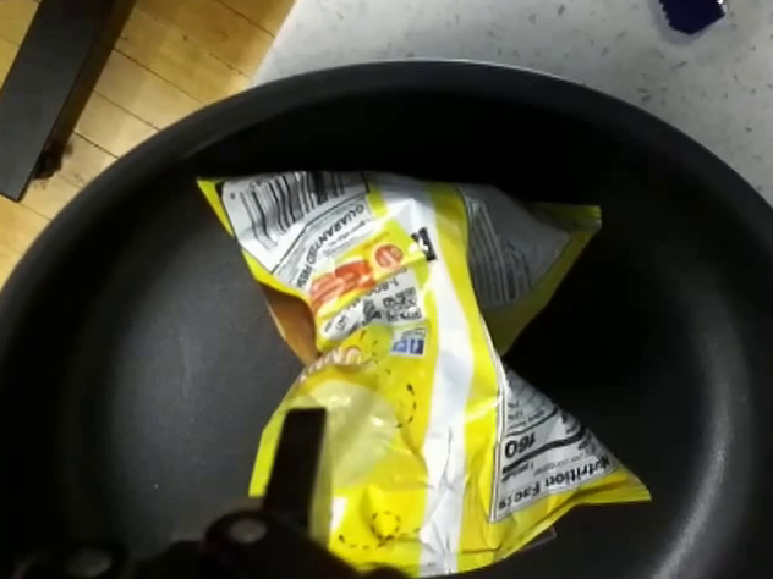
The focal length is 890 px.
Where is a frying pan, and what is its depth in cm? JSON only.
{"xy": [164, 371], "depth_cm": 31.0}
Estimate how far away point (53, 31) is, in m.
1.022
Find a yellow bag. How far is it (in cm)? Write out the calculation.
Pixel: (427, 396)
Edges: (396, 175), (463, 572)
Apparent size = sqrt((463 - 396)^2 + (572 - 175)^2) = 403 px
Physical size: about 11.3 cm
Distance = focal length * physical size / apparent size = 890 * 11.3 / 403 = 25.0 cm
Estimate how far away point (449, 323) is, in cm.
23.6
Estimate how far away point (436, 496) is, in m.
0.240
